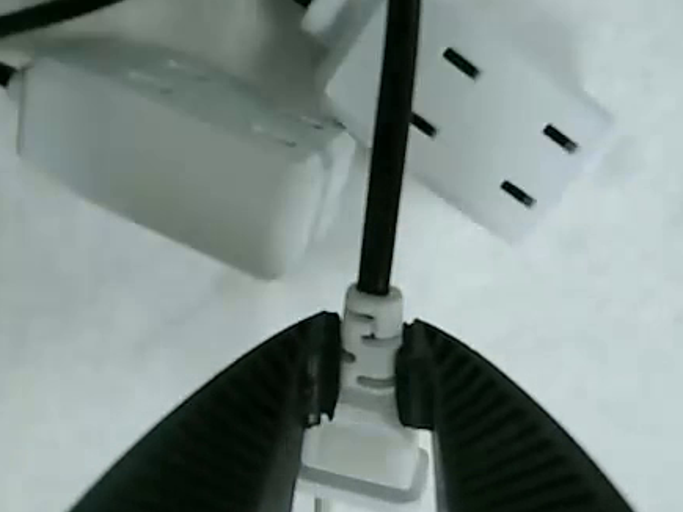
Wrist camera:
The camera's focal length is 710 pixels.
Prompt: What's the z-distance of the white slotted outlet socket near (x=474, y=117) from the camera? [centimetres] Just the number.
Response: 12.1

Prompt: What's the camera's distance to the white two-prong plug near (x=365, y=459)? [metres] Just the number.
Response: 0.129

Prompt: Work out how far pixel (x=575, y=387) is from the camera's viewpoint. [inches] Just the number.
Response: 6.6

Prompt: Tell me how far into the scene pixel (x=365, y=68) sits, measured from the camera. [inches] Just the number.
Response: 4.6

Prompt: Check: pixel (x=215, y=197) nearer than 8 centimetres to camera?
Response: no

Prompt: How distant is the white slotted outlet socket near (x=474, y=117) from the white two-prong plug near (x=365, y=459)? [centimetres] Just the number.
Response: 6.4

